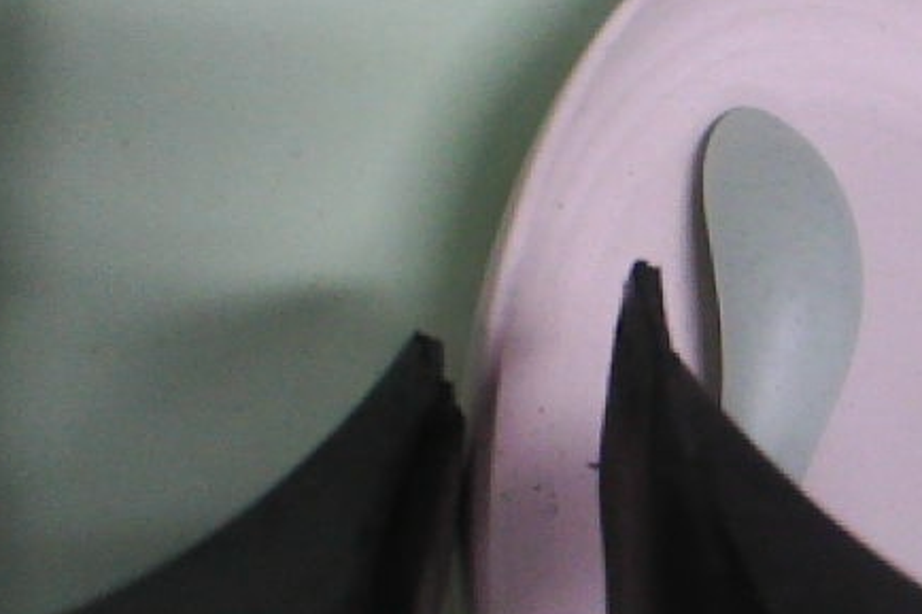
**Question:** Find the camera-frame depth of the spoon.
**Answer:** Roughly 18.4 cm.

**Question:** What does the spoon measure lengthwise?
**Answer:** Roughly 6.4 cm.

